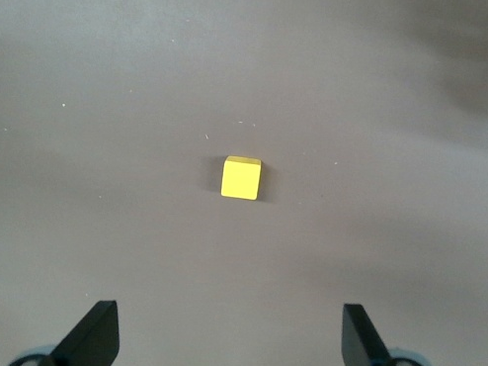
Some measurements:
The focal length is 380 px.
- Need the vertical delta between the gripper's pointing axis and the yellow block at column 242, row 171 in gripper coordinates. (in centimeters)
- 2.0 cm up in the tool frame.
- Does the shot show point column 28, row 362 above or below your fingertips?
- In the shot, point column 28, row 362 is below the fingertips.
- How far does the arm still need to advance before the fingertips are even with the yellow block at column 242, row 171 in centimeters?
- Looks like 36.6 cm.
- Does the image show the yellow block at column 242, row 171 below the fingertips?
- No.
